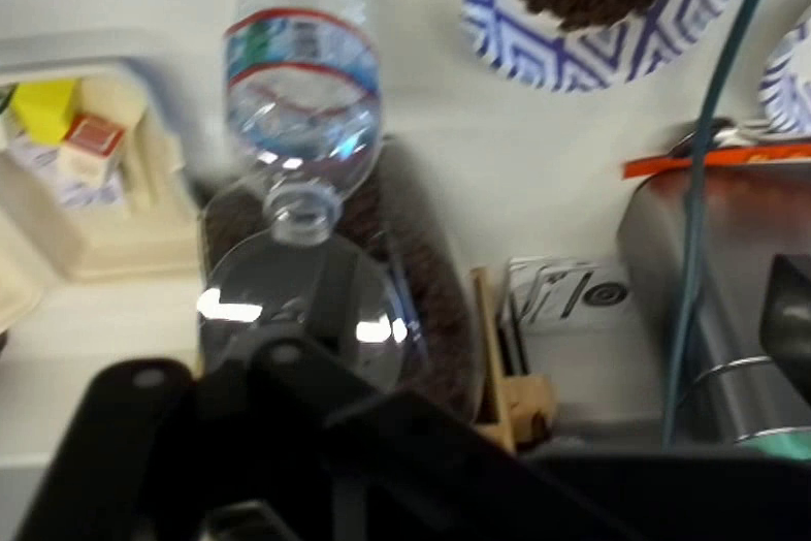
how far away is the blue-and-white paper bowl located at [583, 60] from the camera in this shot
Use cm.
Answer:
45.7 cm
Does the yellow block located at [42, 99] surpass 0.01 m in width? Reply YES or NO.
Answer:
YES
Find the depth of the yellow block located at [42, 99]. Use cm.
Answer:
44.3 cm
